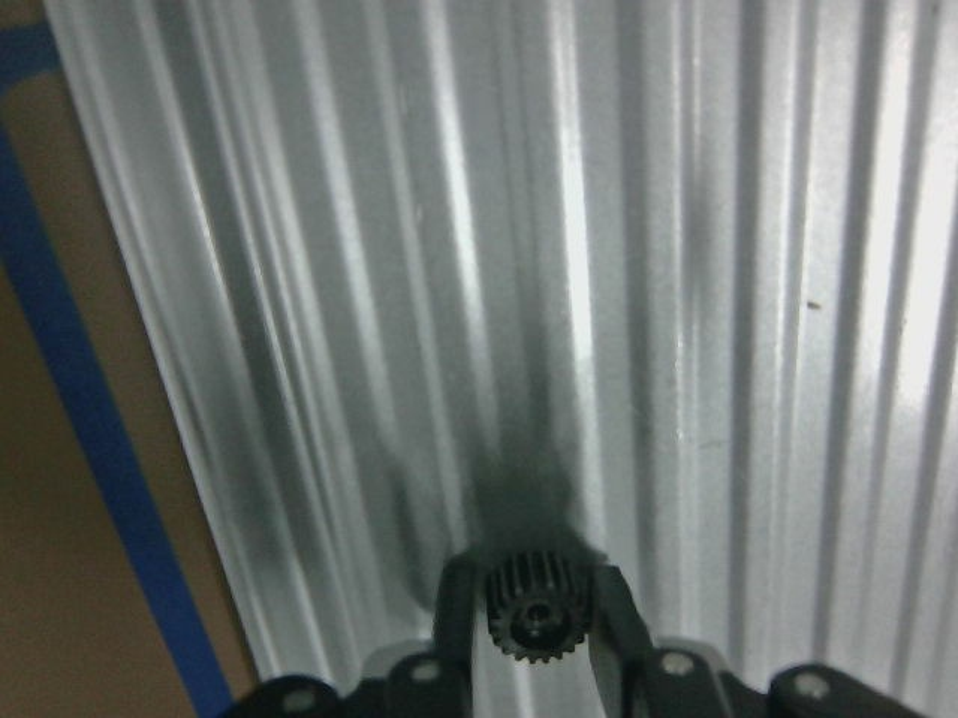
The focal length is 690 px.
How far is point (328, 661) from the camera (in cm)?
15.8
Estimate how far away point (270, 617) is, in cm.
15.3
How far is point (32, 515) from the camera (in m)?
0.141
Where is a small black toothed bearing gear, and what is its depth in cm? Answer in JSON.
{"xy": [536, 594], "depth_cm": 14.2}
